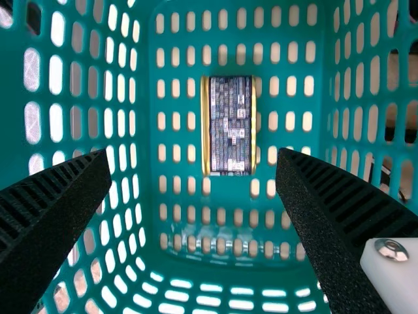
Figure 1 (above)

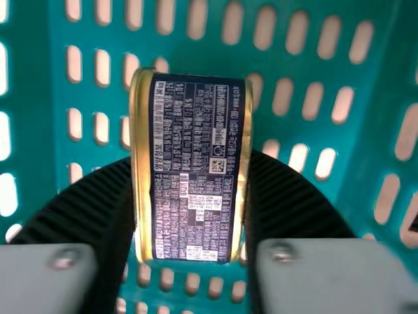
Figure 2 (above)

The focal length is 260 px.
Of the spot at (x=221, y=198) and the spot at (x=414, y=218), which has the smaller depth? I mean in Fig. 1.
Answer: The nearer to the camera, of the spot at (x=221, y=198) and the spot at (x=414, y=218), is the spot at (x=414, y=218).
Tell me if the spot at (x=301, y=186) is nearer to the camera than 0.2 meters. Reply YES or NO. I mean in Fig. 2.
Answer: YES
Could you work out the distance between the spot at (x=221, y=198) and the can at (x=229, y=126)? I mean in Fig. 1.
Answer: Going straight from the spot at (x=221, y=198) to the can at (x=229, y=126) covers 0.101 meters.
